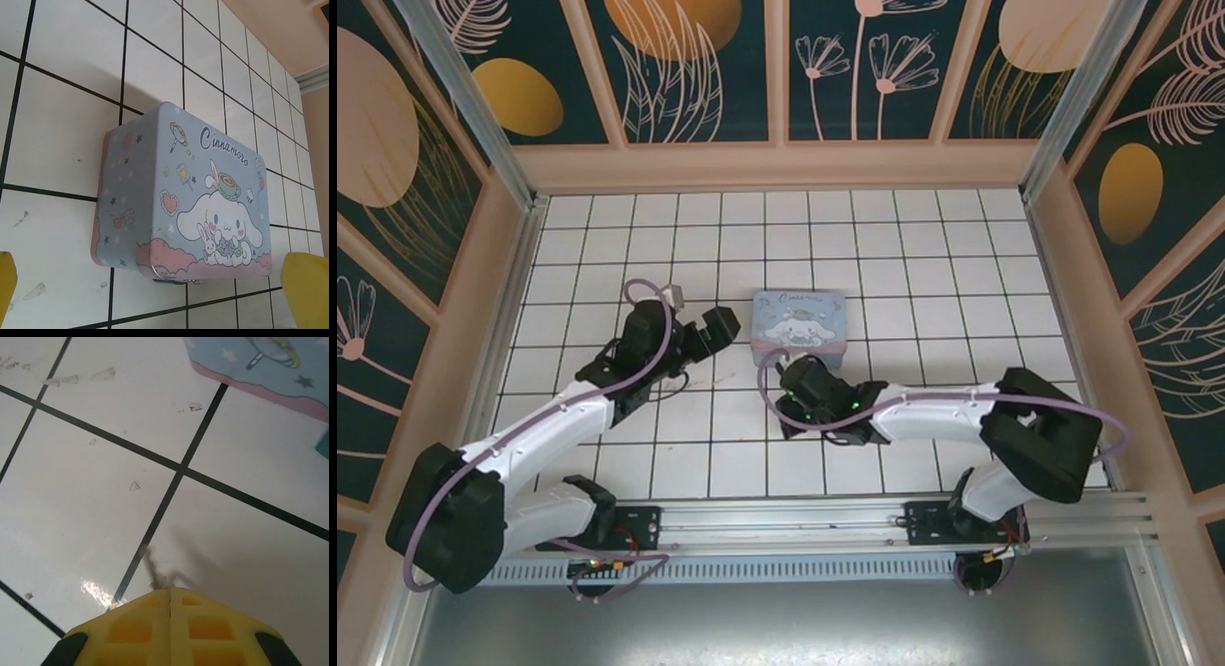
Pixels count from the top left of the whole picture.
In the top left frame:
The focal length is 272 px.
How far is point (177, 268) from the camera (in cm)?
18.2
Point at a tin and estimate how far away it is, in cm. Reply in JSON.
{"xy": [201, 192], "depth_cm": 21.6}
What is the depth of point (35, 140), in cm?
20.9
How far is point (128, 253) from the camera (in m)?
0.19
